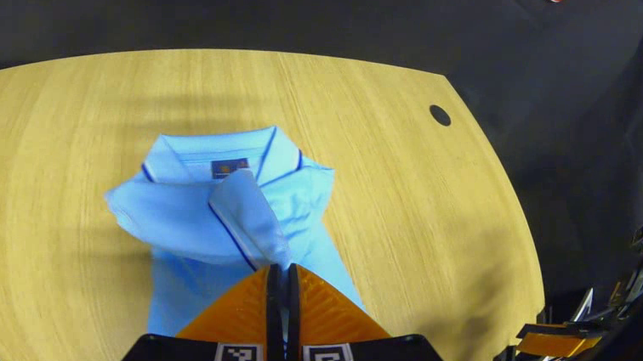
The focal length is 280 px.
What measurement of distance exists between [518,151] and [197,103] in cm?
65.3

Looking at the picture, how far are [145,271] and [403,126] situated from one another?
1.392ft

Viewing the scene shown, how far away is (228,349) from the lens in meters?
0.07

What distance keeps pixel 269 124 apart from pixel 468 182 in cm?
34.7

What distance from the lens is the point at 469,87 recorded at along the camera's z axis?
1.799 feet

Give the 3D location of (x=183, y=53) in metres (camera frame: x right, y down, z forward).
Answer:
(-0.211, -0.222, 0.340)

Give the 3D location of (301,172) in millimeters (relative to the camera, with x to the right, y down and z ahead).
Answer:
(-22, -9, 294)

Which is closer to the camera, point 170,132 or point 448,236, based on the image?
point 170,132

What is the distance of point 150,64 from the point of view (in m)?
0.32

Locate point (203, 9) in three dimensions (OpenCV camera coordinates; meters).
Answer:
(-0.154, -0.263, 0.275)

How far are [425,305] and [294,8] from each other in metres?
0.49

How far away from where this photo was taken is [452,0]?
0.33 meters

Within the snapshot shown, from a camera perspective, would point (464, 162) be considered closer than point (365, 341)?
No

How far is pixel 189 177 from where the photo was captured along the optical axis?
25.9cm

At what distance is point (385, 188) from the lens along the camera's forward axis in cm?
35.4

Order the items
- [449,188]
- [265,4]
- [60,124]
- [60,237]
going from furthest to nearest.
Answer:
[449,188]
[265,4]
[60,124]
[60,237]

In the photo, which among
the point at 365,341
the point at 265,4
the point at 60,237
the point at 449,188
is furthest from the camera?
the point at 449,188

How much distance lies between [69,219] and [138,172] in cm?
10.3

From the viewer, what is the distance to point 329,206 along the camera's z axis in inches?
12.25

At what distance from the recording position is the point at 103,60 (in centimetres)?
28.5

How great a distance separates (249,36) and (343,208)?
32.2 cm

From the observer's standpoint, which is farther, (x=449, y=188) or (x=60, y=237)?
(x=449, y=188)

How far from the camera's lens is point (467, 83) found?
55.3 centimetres
